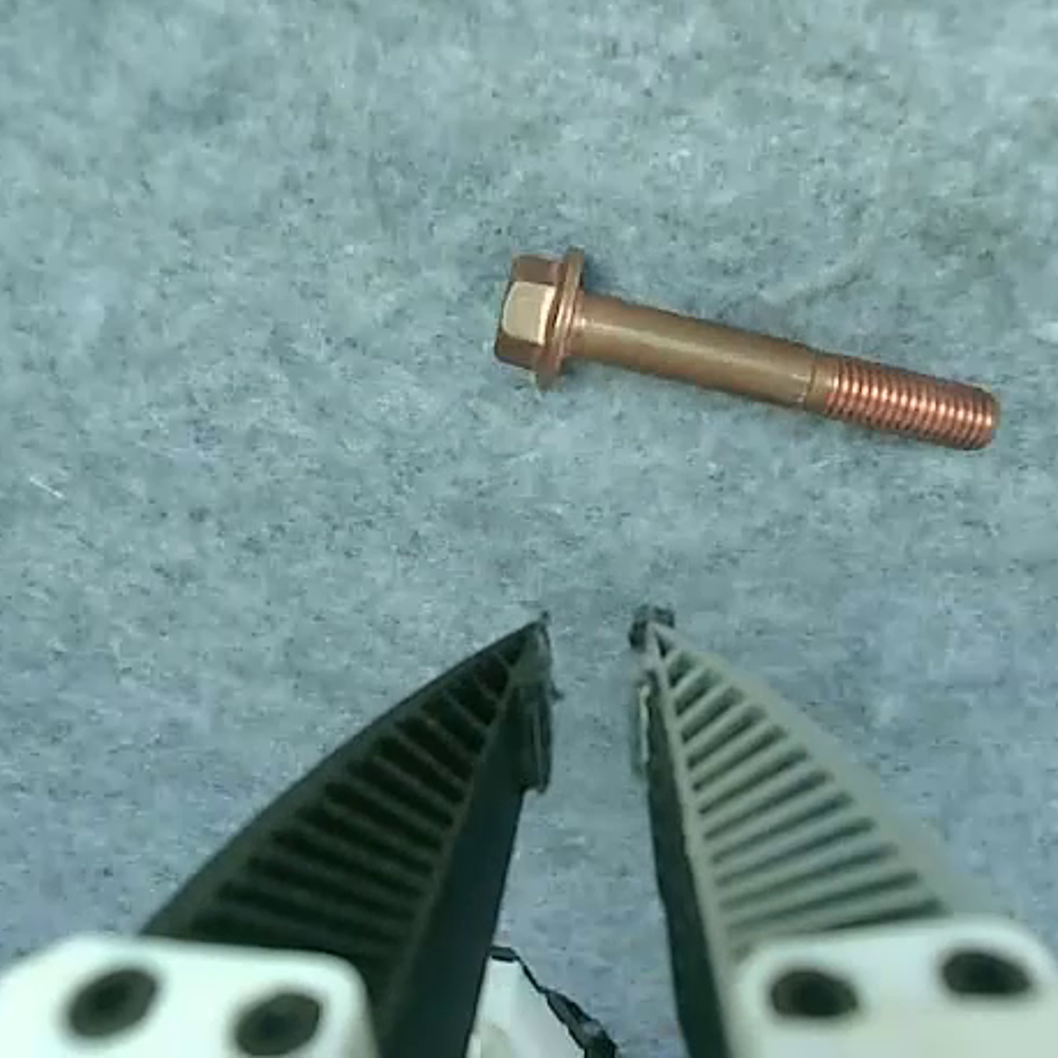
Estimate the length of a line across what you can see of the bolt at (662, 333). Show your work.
Real size ≈ 6.6 cm
Opposite edges: (502, 309), (926, 374)
Size in pixels = √((926 - 502)² + (374 - 309)²) = 429 px
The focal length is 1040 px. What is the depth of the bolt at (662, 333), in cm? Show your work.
Depth = focal length · real size / size in pixels = 1040 · 6.6 / 429 = 16.0 cm
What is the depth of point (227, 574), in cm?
19.7
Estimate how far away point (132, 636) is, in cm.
20.9
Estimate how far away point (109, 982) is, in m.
0.074
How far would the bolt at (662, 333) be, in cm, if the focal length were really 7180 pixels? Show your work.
Depth = focal length · real size / size in pixels = 7180 · 6.6 / 429 = 110.5 cm
